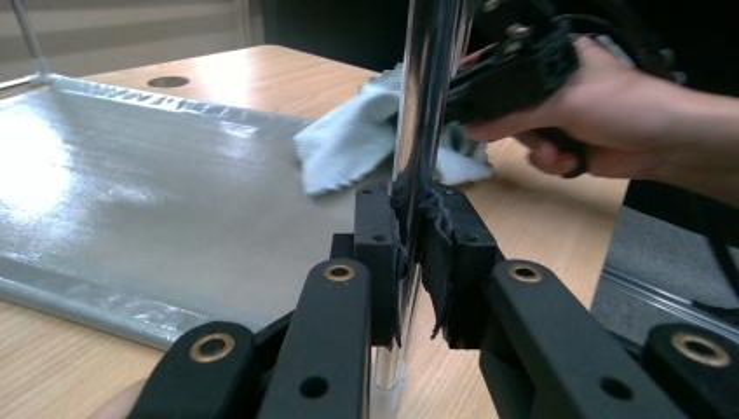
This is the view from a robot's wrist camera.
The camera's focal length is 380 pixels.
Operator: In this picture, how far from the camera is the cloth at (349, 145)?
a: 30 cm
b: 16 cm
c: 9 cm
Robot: a
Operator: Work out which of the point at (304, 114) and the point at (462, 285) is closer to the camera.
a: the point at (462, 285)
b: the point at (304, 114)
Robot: a
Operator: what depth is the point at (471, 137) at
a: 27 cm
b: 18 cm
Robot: a
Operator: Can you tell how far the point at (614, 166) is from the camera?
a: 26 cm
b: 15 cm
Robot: a
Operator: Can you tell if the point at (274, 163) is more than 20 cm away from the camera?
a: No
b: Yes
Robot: b
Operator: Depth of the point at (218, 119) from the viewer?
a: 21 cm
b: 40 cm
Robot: b
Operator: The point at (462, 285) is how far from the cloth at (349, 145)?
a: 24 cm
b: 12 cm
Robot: a
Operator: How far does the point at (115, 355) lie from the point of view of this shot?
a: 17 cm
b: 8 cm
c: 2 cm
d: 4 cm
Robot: a
